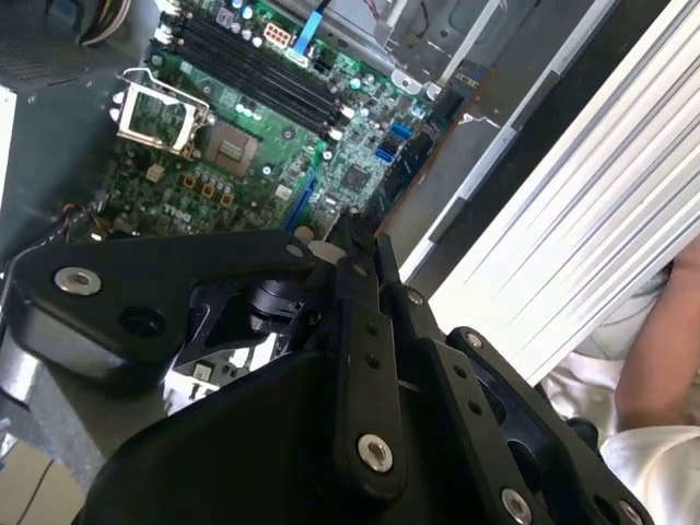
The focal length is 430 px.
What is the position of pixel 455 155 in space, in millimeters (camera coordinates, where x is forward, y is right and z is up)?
(311, 77, 76)

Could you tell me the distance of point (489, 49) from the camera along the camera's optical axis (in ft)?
1.160

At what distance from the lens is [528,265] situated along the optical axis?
46.1 centimetres

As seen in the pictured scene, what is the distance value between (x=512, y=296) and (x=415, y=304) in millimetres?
397

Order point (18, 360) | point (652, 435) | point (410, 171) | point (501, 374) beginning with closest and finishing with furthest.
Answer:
point (18, 360)
point (501, 374)
point (410, 171)
point (652, 435)

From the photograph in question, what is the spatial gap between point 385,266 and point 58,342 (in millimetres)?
94

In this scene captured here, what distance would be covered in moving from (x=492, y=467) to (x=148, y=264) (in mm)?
70

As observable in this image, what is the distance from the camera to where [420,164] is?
15.5cm

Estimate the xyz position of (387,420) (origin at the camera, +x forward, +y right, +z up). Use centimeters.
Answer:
(7.1, 0.6, -2.6)

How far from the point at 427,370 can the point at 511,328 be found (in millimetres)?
453

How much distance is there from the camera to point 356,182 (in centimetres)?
39.7

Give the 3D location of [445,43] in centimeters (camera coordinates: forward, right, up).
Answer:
(35.1, 7.9, 17.8)

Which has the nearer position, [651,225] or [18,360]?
[18,360]

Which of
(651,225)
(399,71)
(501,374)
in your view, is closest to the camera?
(501,374)

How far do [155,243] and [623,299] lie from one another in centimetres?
53.4

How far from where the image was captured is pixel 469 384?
8.7 cm

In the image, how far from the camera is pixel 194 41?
1.104 feet

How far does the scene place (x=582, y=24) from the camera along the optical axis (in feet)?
0.661

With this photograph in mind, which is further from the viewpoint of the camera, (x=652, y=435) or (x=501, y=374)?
(x=652, y=435)

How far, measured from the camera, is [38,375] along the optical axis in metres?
0.067

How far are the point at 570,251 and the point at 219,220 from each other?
0.362m

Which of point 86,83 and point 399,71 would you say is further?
point 86,83

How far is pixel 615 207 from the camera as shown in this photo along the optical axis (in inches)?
16.83
